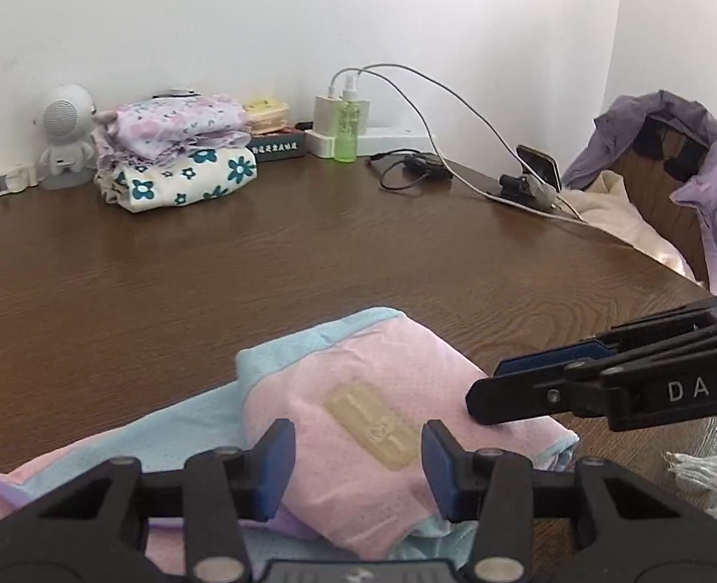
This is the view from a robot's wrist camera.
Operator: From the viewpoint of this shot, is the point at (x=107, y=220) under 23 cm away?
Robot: No.
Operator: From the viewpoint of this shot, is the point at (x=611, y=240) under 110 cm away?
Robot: Yes.
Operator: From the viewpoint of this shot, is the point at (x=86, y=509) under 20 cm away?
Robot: Yes.
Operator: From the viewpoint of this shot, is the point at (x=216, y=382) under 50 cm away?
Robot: Yes.
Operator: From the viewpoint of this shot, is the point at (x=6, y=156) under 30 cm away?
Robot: No.
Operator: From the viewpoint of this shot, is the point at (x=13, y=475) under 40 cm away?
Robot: Yes.
